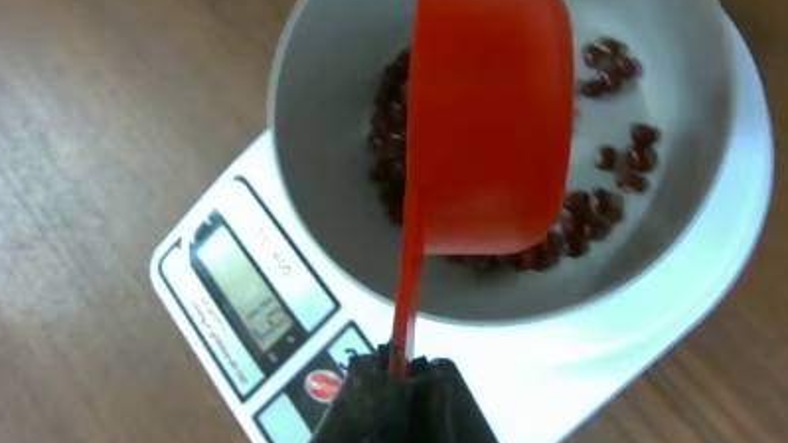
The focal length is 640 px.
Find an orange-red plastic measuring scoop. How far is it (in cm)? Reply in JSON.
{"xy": [492, 54], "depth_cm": 10.4}
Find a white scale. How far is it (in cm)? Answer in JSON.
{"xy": [273, 313], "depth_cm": 24.0}
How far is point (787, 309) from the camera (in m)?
0.209
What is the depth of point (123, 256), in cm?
28.7
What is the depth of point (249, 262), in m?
0.246
